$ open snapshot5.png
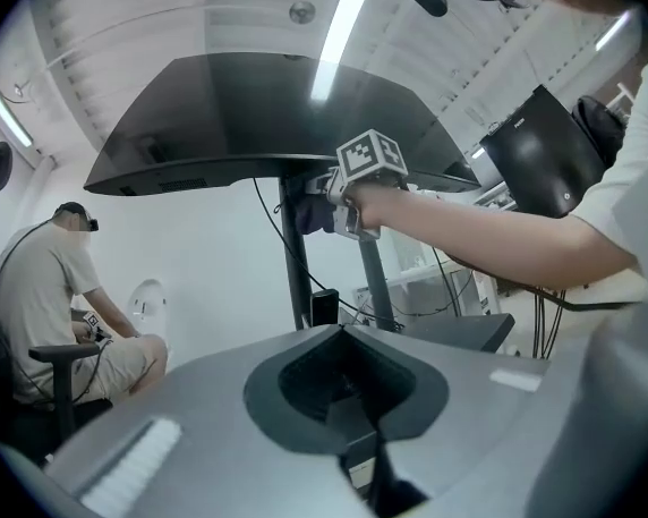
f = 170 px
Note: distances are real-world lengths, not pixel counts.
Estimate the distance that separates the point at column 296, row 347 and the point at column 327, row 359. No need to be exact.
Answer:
The vector from the point at column 296, row 347 to the point at column 327, row 359 has a length of 2 cm.
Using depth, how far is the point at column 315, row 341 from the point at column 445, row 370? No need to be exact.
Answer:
Measured point to point, the point at column 315, row 341 and the point at column 445, row 370 are 6 cm apart.
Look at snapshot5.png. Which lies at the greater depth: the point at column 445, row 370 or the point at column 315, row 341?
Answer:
Given the point at column 445, row 370 and the point at column 315, row 341, the farther one from the lens is the point at column 315, row 341.
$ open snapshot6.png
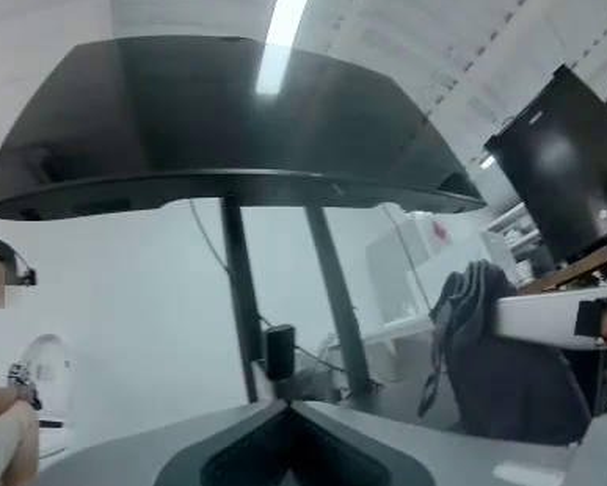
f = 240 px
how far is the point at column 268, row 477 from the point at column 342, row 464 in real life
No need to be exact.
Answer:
The distance of the point at column 342, row 464 from the point at column 268, row 477 is about 4 cm.
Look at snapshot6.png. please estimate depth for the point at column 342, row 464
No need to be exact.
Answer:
The distance from the camera to the point at column 342, row 464 is 6 cm.
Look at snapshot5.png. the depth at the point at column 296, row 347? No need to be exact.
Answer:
The camera sees the point at column 296, row 347 at a depth of 8 cm.
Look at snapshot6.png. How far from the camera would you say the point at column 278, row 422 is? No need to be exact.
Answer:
Relative to the camera, the point at column 278, row 422 sits at a depth of 8 cm.
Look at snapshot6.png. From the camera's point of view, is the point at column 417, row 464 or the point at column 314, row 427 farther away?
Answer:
Between the point at column 314, row 427 and the point at column 417, row 464, the one lying at greater depth is the point at column 314, row 427.
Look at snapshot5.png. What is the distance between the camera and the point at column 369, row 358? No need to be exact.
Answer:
The point at column 369, row 358 appears at a camera distance of 8 cm.
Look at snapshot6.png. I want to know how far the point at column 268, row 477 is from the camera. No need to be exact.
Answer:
The point at column 268, row 477 sits 7 cm from the camera.
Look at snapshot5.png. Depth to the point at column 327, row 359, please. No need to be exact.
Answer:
The camera is separated from the point at column 327, row 359 by 9 cm.
